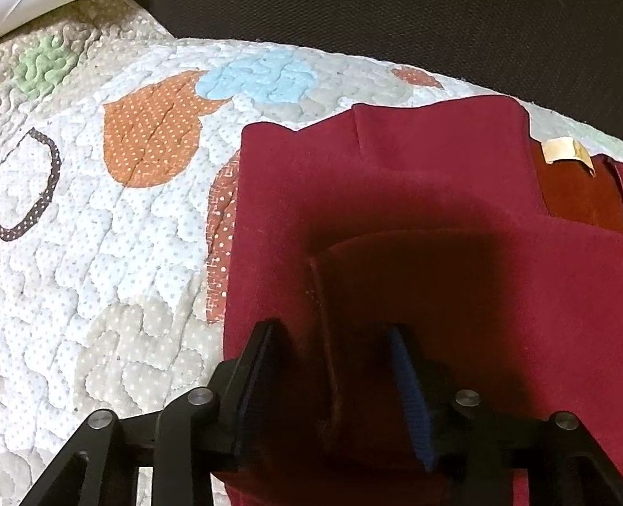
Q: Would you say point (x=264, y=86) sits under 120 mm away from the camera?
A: Nope.
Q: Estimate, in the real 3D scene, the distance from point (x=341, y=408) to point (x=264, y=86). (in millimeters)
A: 204
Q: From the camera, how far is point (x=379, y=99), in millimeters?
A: 210
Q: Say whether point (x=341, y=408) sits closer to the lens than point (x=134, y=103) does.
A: Yep.
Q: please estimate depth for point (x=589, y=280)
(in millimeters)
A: 119
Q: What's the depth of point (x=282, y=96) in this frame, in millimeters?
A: 209
